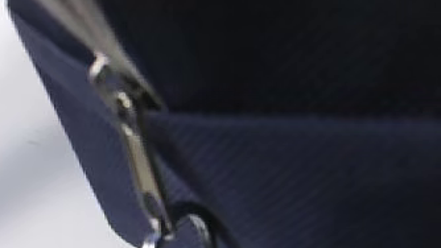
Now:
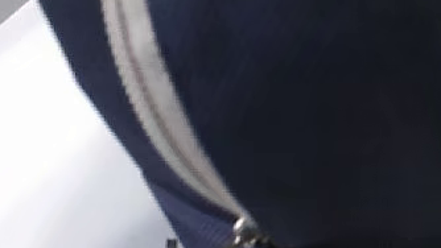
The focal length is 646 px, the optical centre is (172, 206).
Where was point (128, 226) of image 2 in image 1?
[34, 130]
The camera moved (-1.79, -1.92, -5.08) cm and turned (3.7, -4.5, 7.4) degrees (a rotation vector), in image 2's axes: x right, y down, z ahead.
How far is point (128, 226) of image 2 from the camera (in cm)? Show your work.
Match in image 1: (34, 130)
Lens distortion: small
Without the rotation = (34, 130) rotated by (-3.7, 4.5, -7.4) degrees = (81, 187)
Parallax in x = 81 - 128 = -47 px
Pixels from centre = 81 - 172 = -91 px
Depth = (focal length * move right - pixels from centre * move ahead) / parallax = (646 * (-1.79) - (-91) * (-5.08)) / (-47) = (-1156.34 - 462.28) / (-47) = -1618.62 / (-47) = 34.4 cm
